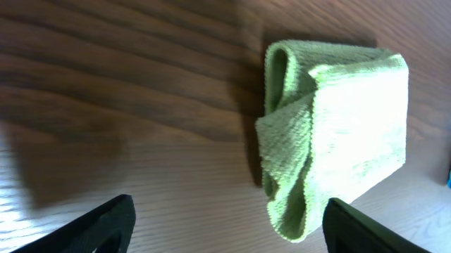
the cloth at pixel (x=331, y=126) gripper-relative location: 60 millimeters right, 15 millimeters up and 46 millimeters forward.
